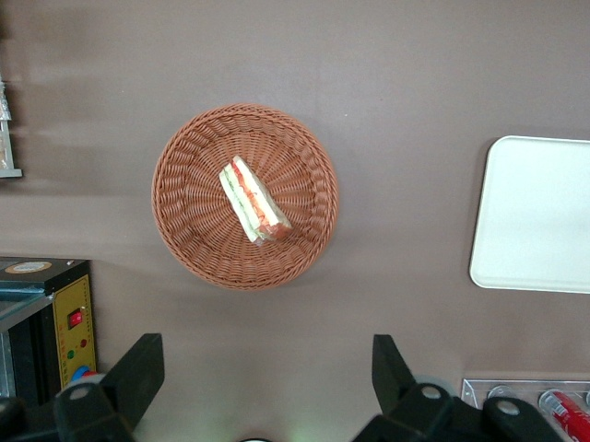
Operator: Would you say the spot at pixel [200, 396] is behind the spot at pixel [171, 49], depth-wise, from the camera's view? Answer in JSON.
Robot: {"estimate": true}
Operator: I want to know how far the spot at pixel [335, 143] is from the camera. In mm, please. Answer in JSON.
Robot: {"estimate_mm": 594}
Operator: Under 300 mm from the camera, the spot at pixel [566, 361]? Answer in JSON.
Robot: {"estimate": false}
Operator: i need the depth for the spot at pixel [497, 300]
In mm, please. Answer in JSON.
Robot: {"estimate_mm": 646}
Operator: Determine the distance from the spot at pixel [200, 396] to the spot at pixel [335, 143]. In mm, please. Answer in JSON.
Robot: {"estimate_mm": 535}
